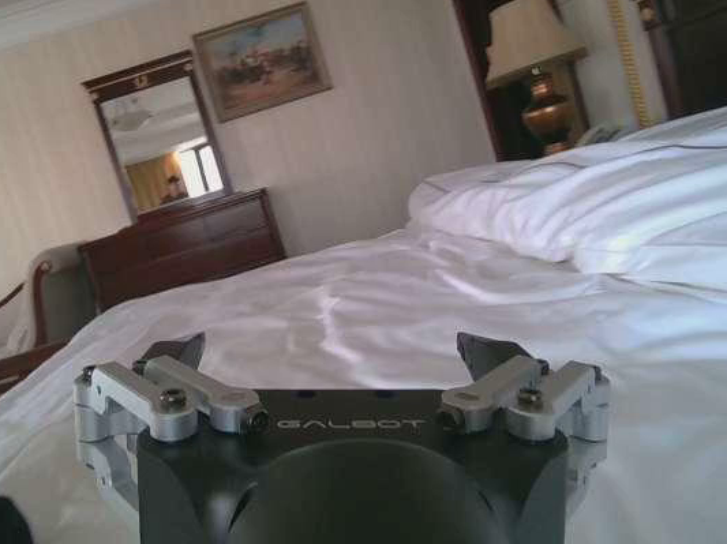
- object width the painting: 78 cm.
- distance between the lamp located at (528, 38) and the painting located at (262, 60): 178 cm.
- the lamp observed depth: 224 cm.
